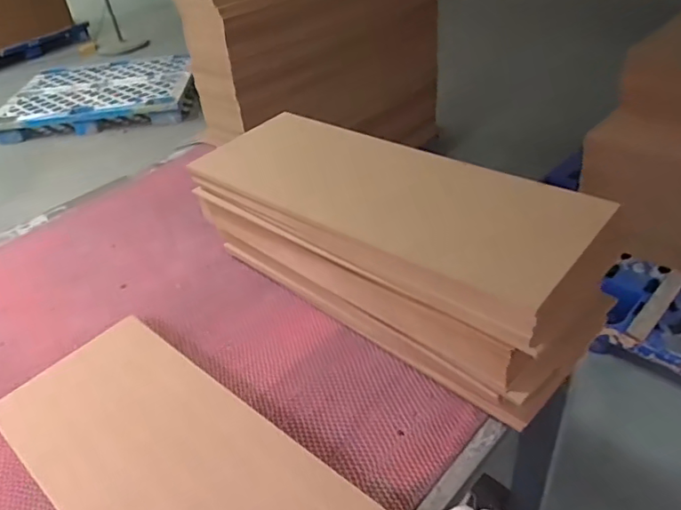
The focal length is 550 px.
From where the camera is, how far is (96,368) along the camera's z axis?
68.3 centimetres

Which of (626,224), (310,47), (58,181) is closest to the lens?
(626,224)

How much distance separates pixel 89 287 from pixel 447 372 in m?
0.59

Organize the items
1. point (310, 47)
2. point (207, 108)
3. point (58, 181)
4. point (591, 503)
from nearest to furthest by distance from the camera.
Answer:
1. point (591, 503)
2. point (207, 108)
3. point (310, 47)
4. point (58, 181)

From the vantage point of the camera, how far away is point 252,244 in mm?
771

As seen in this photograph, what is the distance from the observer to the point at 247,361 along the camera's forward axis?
0.71 metres

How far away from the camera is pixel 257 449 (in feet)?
1.89

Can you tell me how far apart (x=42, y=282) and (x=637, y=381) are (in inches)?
50.25

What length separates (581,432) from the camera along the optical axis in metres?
1.35

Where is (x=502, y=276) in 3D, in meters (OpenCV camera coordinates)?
(0.164, 0.022, 0.550)

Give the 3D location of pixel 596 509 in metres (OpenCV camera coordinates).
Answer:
(0.517, 0.515, 1.102)

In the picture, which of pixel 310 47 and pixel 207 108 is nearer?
pixel 207 108

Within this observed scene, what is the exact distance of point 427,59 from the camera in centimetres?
169.1

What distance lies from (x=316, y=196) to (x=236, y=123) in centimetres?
92.5

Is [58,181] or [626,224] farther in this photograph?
[58,181]

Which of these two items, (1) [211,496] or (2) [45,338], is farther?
(2) [45,338]

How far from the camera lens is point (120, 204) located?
3.495ft

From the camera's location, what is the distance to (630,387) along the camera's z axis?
1.29 meters

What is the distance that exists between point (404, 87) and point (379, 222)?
115.9 centimetres

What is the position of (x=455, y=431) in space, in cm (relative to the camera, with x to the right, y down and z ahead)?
(12.7, 19.4, 60.0)

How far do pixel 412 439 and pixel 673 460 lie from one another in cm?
97.3

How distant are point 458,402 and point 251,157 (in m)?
0.41

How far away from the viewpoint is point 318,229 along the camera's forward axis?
0.65 meters
